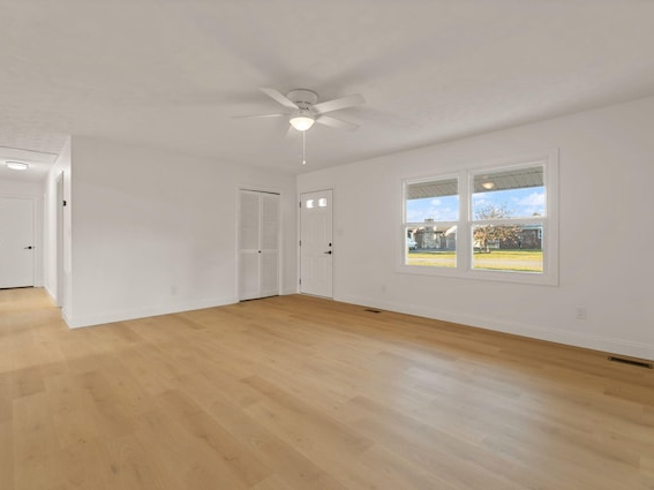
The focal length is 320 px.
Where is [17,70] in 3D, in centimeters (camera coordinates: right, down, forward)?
(-254, -143, 262)

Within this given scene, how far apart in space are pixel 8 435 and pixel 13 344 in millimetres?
2363

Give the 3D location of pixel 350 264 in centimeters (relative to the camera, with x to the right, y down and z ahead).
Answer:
(43, 37, 598)

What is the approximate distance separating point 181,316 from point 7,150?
3.68 metres

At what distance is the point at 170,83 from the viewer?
9.37ft

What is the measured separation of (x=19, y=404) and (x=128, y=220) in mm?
2895

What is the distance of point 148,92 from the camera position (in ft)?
9.94

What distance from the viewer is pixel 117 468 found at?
1.66 m

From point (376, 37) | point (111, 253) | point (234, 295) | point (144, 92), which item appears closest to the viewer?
point (376, 37)

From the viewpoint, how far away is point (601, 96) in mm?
3147

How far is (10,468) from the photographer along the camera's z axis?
166 cm

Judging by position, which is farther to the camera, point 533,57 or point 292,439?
point 533,57

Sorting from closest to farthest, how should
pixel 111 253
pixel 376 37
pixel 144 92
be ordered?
pixel 376 37, pixel 144 92, pixel 111 253

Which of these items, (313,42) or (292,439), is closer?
(292,439)

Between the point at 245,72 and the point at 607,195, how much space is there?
3.85m

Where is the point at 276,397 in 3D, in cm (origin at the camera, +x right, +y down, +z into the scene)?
(-39, 116, 243)

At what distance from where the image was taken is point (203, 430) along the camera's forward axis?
6.58ft

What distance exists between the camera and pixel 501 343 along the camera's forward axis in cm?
367

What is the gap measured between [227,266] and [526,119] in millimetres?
5012

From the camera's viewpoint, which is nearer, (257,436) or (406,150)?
(257,436)

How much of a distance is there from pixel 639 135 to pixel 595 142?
0.34 meters

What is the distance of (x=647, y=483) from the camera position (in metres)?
1.57

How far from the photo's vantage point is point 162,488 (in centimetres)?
153
